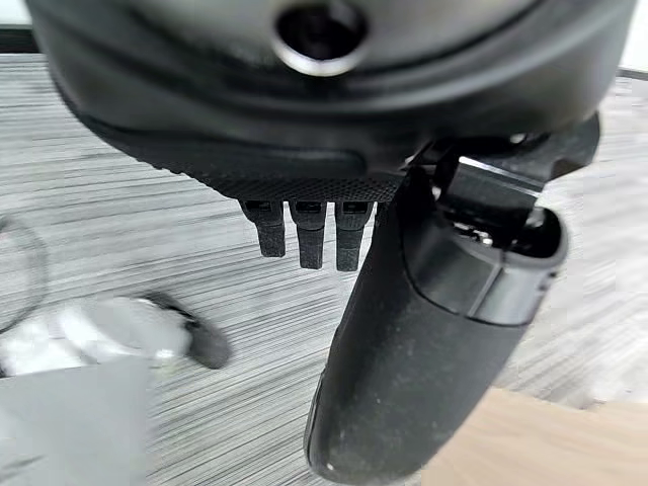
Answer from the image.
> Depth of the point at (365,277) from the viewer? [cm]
6.9 cm
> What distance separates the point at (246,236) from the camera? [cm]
56.4 cm
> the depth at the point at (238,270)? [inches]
21.8 in
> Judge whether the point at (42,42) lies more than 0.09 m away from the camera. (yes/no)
No
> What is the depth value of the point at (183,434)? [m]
0.510 m
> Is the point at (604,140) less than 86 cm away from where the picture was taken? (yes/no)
No
